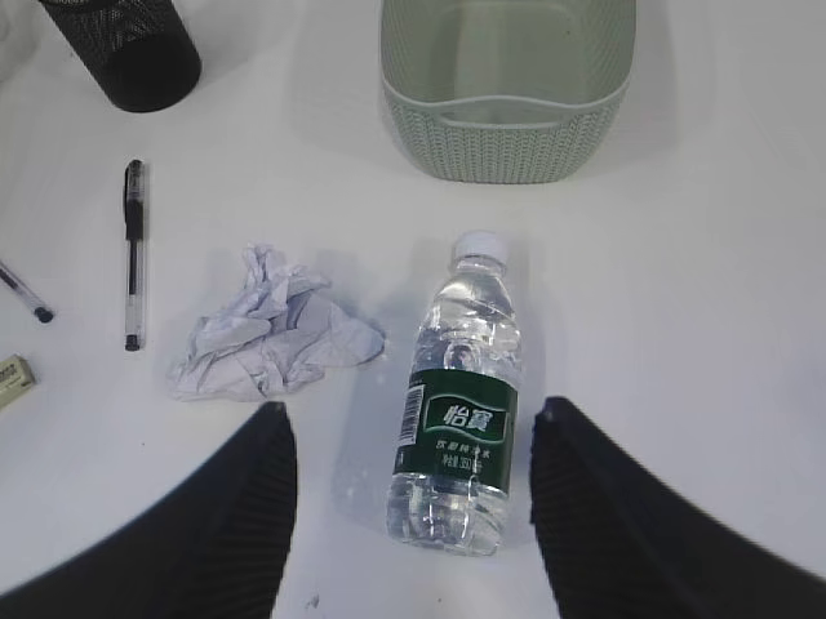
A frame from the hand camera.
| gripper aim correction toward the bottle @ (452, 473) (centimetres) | 2 right / 13 down |
